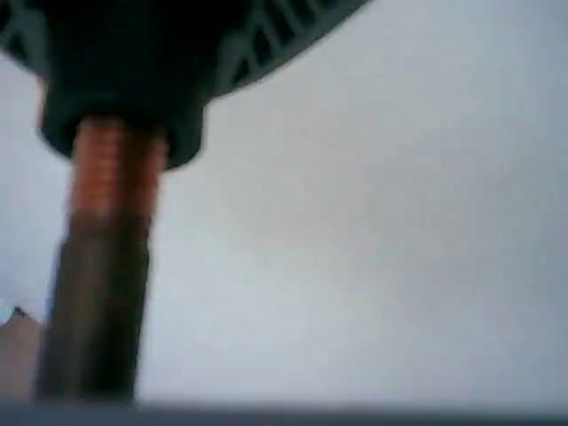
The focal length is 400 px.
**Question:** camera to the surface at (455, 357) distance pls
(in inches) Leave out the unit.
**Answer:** 10.7

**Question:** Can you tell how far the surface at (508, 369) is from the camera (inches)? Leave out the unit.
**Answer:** 10.6

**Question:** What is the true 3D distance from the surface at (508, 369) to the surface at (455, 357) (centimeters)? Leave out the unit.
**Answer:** 3.6

